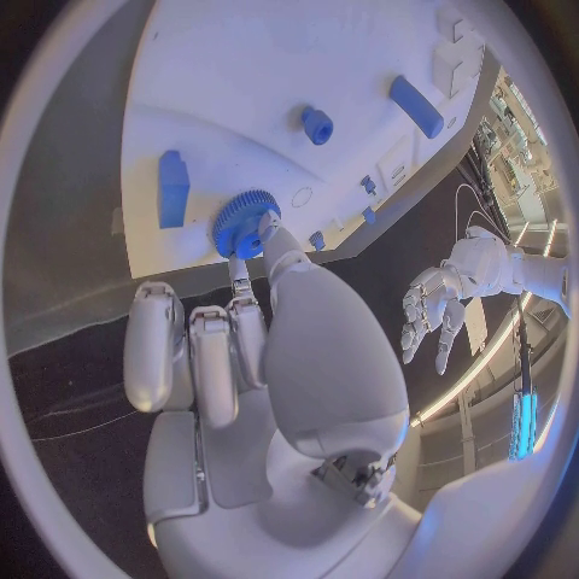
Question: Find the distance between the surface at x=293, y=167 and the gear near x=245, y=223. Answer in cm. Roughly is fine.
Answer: approx. 5 cm

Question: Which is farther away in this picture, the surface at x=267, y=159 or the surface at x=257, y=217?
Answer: the surface at x=257, y=217

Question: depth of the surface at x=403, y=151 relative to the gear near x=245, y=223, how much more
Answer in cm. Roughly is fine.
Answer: approx. 3 cm

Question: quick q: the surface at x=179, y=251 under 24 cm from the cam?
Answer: yes

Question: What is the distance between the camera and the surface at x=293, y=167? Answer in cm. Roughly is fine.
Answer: approx. 11 cm

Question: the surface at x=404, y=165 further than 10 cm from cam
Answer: yes

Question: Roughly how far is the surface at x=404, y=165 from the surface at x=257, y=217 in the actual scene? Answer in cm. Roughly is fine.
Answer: approx. 23 cm

